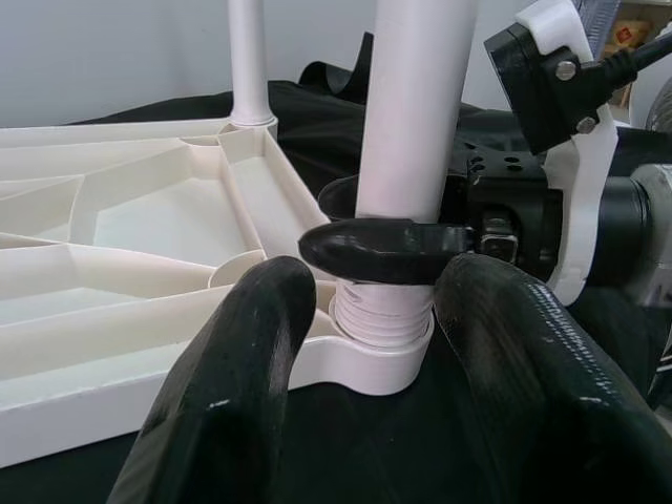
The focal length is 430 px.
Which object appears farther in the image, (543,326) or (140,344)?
(140,344)

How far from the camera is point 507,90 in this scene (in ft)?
0.460

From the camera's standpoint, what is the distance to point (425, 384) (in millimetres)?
208

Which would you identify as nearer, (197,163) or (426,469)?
(426,469)

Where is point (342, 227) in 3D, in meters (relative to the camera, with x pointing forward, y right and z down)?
(0.156, 0.001, -0.009)

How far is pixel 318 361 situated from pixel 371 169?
0.307ft

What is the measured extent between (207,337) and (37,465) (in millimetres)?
157

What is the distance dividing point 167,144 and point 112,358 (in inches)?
8.44

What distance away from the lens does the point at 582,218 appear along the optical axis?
0.148 m

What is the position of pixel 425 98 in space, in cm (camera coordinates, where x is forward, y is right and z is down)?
(14.5, 2.8, -5.1)

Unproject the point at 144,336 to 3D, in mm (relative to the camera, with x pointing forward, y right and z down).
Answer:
(186, -84, 36)

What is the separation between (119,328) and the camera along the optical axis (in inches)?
7.22

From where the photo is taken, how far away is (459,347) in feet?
0.288

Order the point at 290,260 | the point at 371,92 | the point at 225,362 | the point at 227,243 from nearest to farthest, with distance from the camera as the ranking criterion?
the point at 225,362
the point at 290,260
the point at 371,92
the point at 227,243

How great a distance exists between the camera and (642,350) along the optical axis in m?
0.243

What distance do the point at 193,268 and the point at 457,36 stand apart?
0.509 feet

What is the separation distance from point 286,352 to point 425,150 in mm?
101

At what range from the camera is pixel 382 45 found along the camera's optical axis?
0.146 metres

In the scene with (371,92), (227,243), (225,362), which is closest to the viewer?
(225,362)

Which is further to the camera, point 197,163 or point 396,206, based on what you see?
point 197,163

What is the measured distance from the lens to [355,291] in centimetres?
18.5

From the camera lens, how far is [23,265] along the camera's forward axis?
0.700 feet

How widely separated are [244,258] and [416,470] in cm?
12.2
